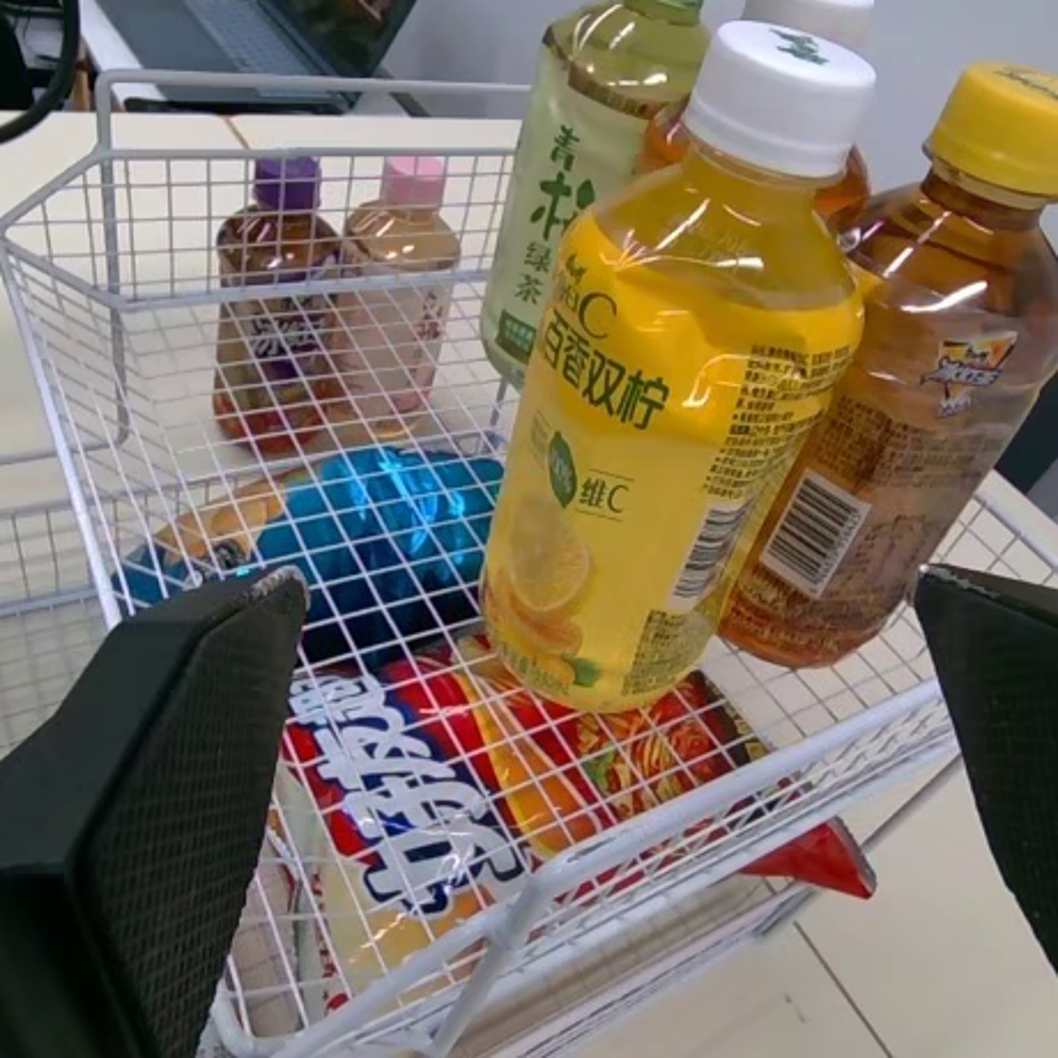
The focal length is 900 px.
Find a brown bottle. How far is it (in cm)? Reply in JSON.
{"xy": [934, 392], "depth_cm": 21.1}
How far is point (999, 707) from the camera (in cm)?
8.6
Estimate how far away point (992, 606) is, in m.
0.088
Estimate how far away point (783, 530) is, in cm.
24.4
